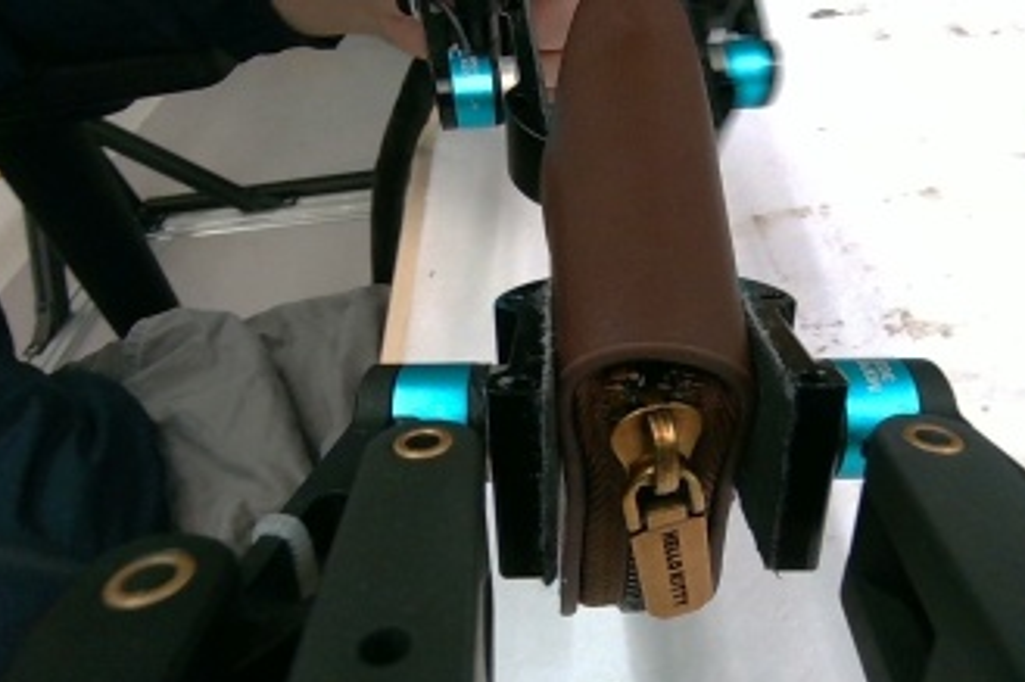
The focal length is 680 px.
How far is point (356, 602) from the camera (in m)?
0.053
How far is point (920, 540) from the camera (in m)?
0.065
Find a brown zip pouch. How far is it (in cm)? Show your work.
Pixel: (652, 365)
Edge pixels: (551, 312), (738, 303)
Size in the image = sqrt((738 - 551)**2 + (312 - 303)**2) = 187 px
True size ~ 2.7 cm
Depth = focal length * true size / size in the image = 680 * 2.7 / 187 = 9.8 cm
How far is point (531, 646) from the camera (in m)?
0.171
